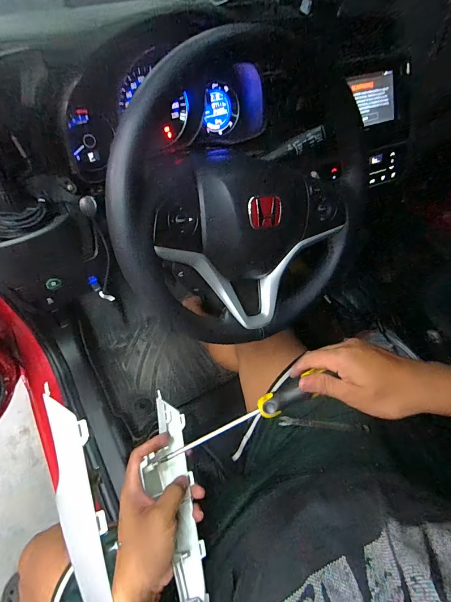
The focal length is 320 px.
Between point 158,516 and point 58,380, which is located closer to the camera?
point 158,516

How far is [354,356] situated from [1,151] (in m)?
0.48

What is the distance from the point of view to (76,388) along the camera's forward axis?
2.802 feet

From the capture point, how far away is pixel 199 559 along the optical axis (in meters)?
0.37

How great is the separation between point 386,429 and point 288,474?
0.16m

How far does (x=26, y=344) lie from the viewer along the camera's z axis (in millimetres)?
891

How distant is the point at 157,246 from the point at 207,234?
6.9 cm

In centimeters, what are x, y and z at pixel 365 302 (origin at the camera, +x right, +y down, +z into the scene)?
(38.4, 0.4, 88.0)

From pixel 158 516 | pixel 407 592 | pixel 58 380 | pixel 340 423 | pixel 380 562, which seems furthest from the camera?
pixel 58 380

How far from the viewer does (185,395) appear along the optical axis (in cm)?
92.1

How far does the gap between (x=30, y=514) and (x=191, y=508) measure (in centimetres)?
91.3

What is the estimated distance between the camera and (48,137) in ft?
1.48

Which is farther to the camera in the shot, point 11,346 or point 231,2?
point 11,346

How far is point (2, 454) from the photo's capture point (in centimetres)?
104.3

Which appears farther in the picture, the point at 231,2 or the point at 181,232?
the point at 231,2

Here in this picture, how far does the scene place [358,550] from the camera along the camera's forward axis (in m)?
0.30

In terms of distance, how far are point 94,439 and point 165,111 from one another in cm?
74.1

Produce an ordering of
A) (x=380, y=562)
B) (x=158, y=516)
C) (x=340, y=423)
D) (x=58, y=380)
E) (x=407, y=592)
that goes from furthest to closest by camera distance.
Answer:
(x=58, y=380) > (x=340, y=423) > (x=158, y=516) > (x=380, y=562) > (x=407, y=592)

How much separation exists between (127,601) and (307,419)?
325mm

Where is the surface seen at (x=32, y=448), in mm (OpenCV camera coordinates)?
(-645, 492, 1066)

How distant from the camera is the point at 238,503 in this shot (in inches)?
18.27

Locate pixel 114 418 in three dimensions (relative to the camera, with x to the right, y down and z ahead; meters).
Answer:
(-0.298, 0.313, 0.855)

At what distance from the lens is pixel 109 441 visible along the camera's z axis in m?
0.79
